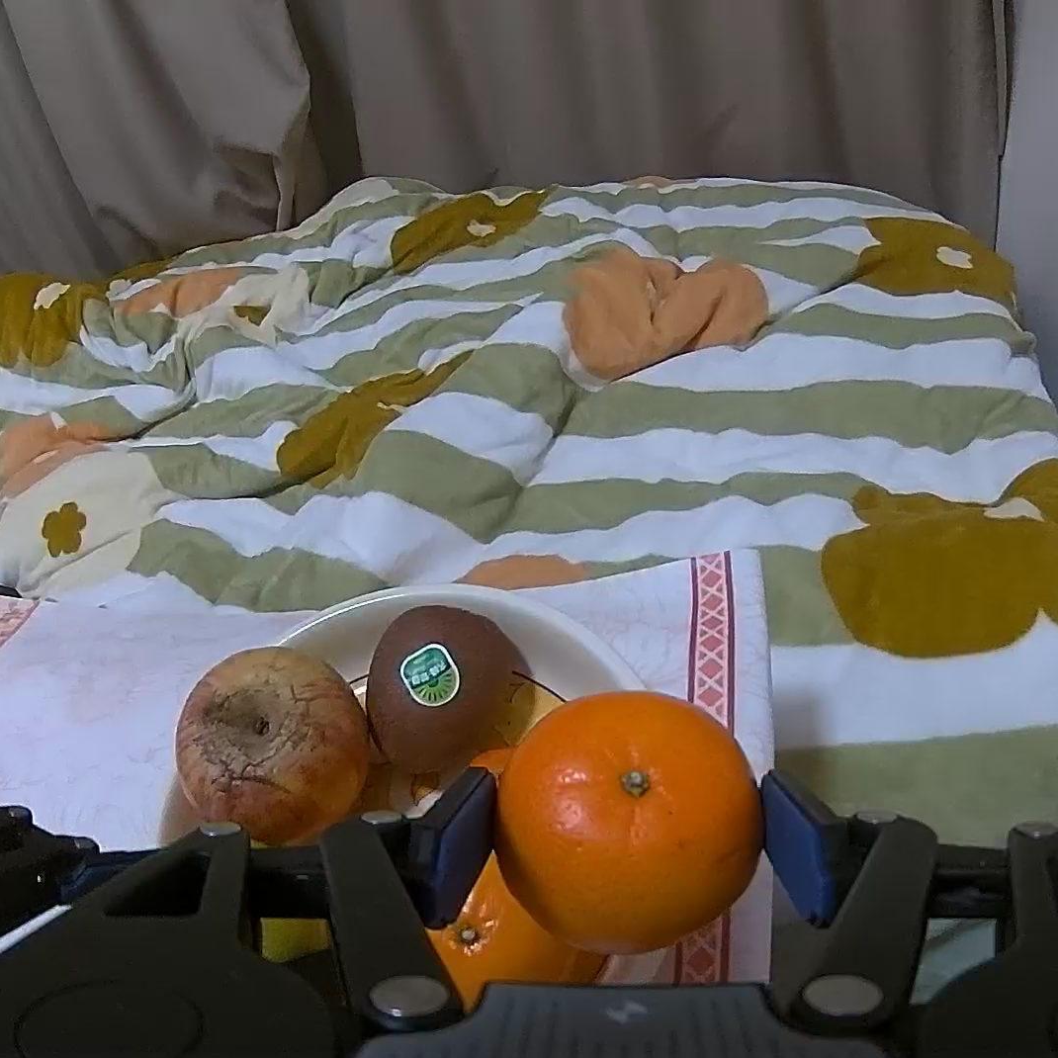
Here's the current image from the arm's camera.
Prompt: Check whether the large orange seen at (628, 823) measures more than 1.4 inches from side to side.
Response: yes

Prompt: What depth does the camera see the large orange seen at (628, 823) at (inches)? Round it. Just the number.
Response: 5

